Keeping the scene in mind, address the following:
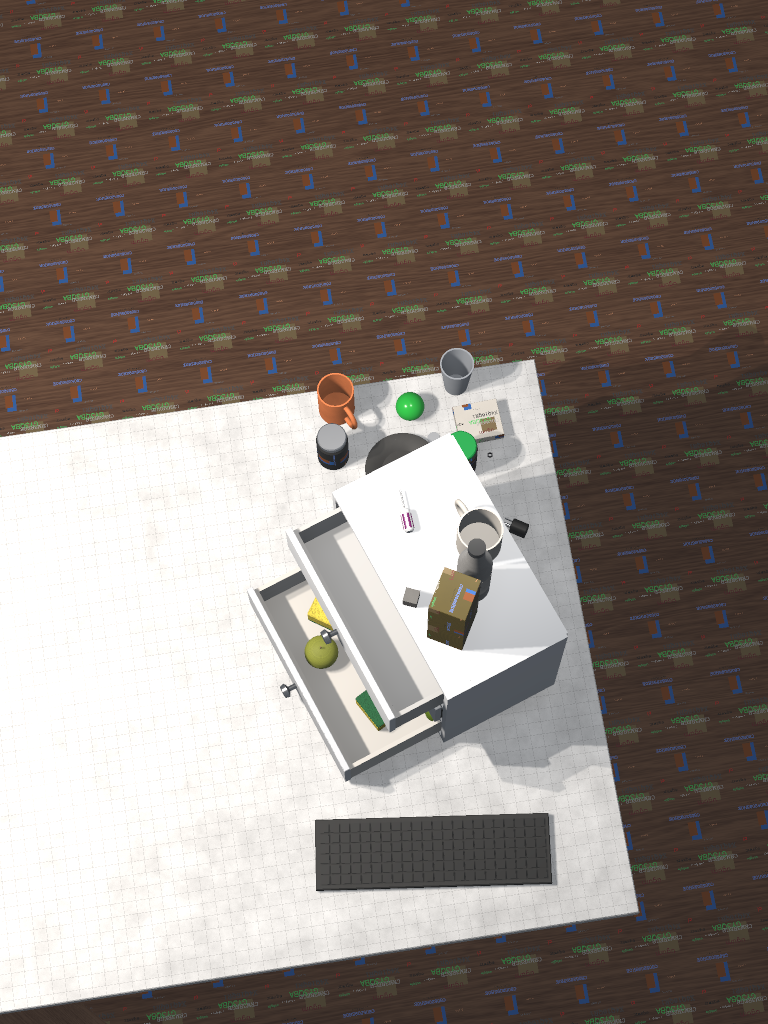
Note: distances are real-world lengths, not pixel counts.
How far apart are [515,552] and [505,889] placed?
0.65m

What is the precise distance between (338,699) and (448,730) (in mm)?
231

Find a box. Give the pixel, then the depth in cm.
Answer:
(479,420), 420.5 cm

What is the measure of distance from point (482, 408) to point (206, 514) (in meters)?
0.58

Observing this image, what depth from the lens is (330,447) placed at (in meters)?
4.10

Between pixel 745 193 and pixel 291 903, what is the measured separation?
2225 mm

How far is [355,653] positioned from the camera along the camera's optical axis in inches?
147.28

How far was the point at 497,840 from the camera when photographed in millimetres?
3957

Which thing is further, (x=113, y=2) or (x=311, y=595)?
(x=113, y=2)

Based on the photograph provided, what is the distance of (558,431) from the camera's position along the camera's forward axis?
5023 millimetres

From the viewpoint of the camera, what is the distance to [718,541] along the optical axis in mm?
4936

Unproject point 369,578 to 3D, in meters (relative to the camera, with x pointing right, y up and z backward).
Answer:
(-0.026, -0.120, -3.883)

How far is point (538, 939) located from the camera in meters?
4.66

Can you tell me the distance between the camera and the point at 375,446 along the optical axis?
13.789 feet

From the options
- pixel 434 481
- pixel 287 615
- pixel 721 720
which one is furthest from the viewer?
pixel 721 720

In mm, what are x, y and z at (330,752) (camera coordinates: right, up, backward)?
(-100, -448, -3996)

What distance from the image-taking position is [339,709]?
403.8cm

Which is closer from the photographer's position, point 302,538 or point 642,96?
point 302,538

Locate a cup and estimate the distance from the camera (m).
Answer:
[456,370], 4.244 m
